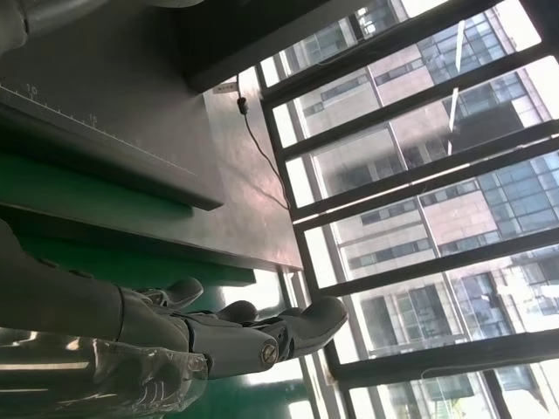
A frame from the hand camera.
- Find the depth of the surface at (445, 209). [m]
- 2.91 m
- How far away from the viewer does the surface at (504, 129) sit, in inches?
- 112 in
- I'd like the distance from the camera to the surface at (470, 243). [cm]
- 280 cm
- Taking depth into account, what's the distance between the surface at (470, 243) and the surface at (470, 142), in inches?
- 29 in
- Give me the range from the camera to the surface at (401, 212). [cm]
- 305 cm
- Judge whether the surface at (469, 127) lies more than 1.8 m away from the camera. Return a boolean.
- true
